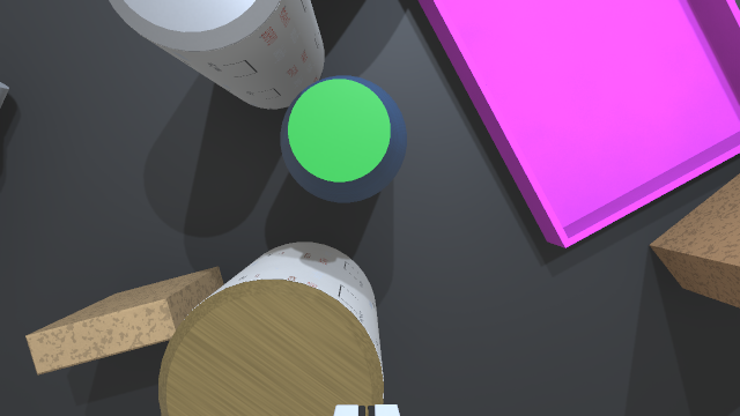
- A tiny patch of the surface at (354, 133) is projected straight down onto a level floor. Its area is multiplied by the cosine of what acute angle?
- 0 deg
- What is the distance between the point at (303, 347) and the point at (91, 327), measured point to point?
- 0.09 metres
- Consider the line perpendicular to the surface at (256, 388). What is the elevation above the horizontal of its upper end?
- 90 deg
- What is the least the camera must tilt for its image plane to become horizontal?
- 3 deg
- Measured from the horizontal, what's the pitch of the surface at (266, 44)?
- 90 deg
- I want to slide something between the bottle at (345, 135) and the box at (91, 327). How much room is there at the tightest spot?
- 0.07 metres
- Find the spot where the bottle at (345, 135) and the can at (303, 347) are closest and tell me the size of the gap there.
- 0.03 metres
